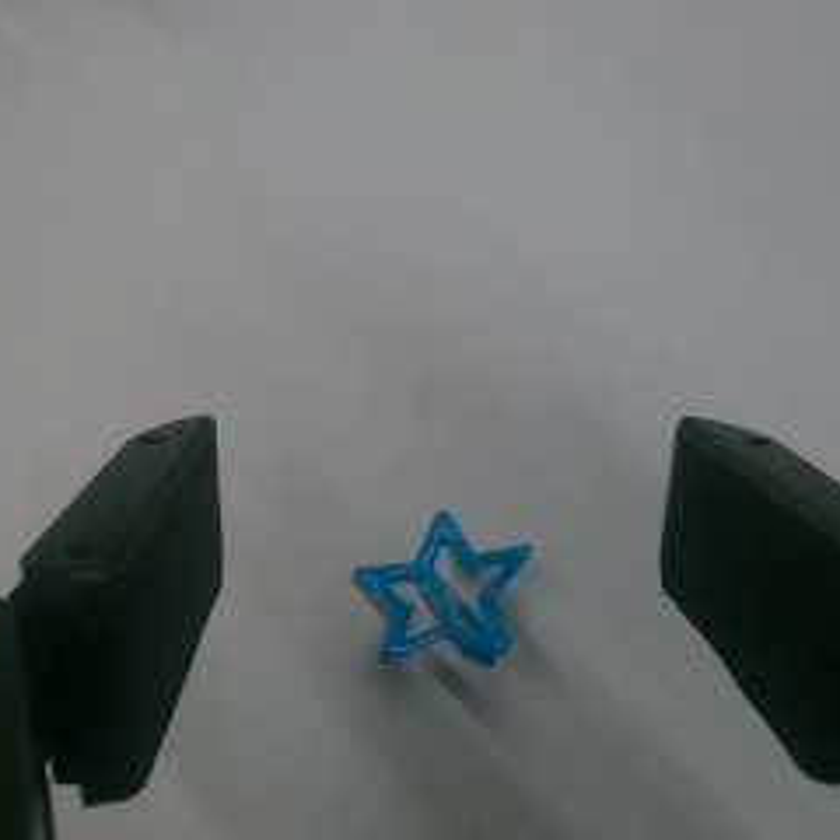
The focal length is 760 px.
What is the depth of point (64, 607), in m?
0.06
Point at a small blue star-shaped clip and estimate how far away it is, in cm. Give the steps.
Location: (474, 628)
Edge pixels: (354, 582), (497, 591)
Size in the image = √((497 - 354)² + (591 - 582)²) = 143 px
Physical size ≈ 2.5 cm
Distance = focal length × physical size / size in the image = 760 × 2.5 / 143 = 13.3 cm
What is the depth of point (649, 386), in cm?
15.6
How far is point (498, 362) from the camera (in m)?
0.16
